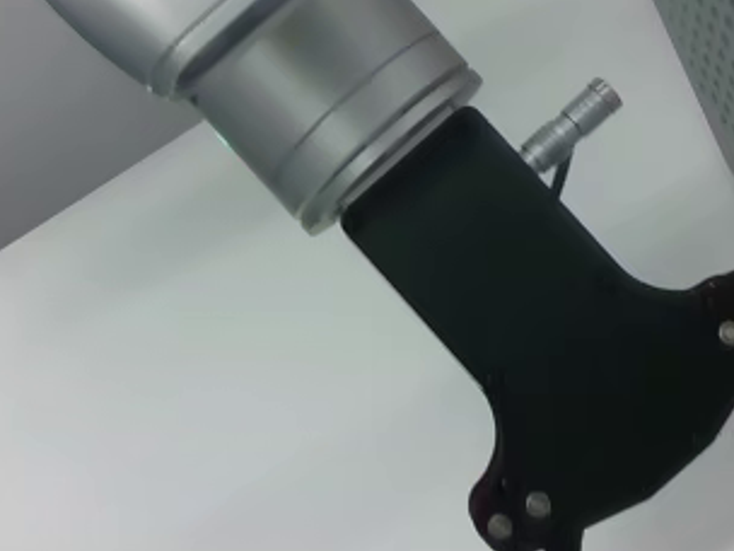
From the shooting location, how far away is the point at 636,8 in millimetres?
696

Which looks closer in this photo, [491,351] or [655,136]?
[491,351]

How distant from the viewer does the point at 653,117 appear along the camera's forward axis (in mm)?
619

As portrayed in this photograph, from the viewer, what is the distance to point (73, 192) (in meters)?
0.955

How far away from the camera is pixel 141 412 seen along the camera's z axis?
25.08 inches

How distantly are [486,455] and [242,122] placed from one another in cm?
21.1

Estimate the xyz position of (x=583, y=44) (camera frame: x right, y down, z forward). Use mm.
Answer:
(102, -110, 694)

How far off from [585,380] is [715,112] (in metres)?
0.187

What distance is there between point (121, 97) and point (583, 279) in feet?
2.108

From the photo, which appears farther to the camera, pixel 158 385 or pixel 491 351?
pixel 158 385

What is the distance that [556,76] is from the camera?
684mm

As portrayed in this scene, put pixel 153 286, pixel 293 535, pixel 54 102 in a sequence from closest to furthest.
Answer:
pixel 293 535 < pixel 153 286 < pixel 54 102

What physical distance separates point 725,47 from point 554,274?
0.437 feet

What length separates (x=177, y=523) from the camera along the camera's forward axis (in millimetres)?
567

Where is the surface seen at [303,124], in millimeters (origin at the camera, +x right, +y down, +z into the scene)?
(-15, -34, 333)

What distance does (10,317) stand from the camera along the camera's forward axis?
76.5 cm

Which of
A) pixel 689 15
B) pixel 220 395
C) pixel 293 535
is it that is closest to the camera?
pixel 689 15

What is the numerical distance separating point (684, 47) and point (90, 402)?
323 millimetres

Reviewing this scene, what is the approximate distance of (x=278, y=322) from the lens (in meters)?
0.638

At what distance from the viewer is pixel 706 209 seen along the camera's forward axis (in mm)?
554

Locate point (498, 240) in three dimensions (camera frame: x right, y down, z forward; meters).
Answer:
(0.031, -0.008, 0.341)

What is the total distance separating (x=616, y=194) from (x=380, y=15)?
275mm

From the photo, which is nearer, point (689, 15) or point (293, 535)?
point (689, 15)
